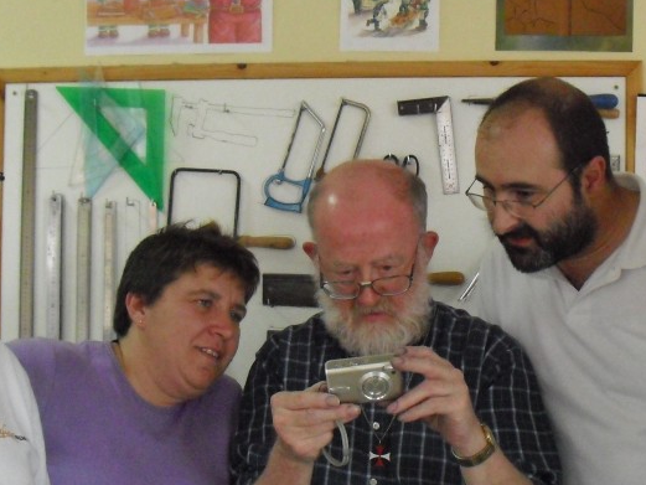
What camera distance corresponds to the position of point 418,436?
189cm

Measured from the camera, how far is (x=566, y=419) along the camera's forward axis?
1.93 metres

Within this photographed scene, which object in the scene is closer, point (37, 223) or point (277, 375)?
point (277, 375)

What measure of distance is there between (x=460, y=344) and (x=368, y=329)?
205 millimetres

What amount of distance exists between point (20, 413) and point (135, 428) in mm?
298

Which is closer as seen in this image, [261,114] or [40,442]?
[40,442]

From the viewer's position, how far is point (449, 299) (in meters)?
2.69

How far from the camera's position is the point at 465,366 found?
1.92 meters

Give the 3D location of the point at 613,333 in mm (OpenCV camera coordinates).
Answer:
(587, 183, 1875)

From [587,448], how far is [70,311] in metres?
1.67

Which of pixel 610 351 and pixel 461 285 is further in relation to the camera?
pixel 461 285

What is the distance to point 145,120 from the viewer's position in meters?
2.86

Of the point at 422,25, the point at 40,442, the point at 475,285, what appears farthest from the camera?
the point at 422,25

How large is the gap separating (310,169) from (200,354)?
3.14ft

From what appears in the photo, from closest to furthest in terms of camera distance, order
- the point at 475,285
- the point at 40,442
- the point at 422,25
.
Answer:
the point at 40,442 → the point at 475,285 → the point at 422,25

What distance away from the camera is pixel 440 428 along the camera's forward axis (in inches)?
64.9

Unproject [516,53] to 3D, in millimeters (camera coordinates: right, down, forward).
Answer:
(556, -541, 2654)

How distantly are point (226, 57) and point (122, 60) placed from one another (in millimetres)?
331

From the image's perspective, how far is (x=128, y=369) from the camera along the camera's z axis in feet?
6.72

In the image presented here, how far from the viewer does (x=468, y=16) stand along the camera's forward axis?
2.69 metres

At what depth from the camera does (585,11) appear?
2.62 meters

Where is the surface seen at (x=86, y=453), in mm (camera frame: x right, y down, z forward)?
(-470, 419, 1913)

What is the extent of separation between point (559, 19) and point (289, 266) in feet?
3.48
